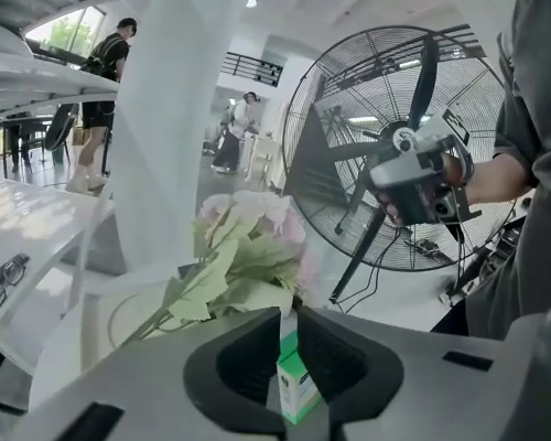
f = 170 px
What's the depth of the spot at (278, 204) in this frame?
A: 27cm B: 8cm C: 15cm D: 50cm
Answer: C: 15cm
What's the depth of the spot at (171, 215) in this frame?
A: 83cm B: 152cm C: 278cm D: 46cm
Answer: D: 46cm
What's the depth of the spot at (432, 139) in this frame?
A: 26cm B: 15cm
Answer: B: 15cm
What's the depth of the spot at (359, 127) in this frame?
A: 174cm B: 355cm C: 85cm D: 42cm
Answer: D: 42cm
What's the depth of the spot at (142, 232) in this frame?
A: 66cm B: 22cm C: 31cm D: 46cm
Answer: D: 46cm
What's the depth of the spot at (409, 176) in this frame?
A: 15cm B: 8cm
Answer: A: 15cm
Quick one: depth of the spot at (376, 125)?
A: 20cm B: 78cm C: 39cm
Answer: C: 39cm
